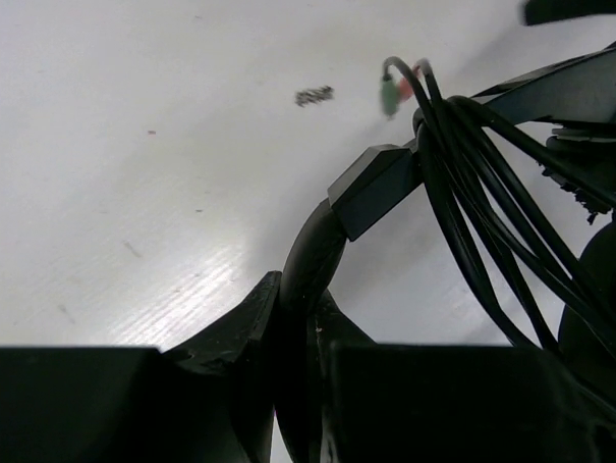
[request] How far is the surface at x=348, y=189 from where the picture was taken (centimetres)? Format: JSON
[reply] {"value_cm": 10.2}
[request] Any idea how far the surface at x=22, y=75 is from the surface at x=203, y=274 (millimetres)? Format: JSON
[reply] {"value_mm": 189}
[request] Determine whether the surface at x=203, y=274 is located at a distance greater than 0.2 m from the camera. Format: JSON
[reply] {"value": true}
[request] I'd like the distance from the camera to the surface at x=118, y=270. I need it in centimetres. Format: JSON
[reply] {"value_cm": 28.5}
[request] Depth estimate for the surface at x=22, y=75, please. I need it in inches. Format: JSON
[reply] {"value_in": 11.2}
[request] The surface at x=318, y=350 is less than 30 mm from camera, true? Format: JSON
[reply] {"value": false}
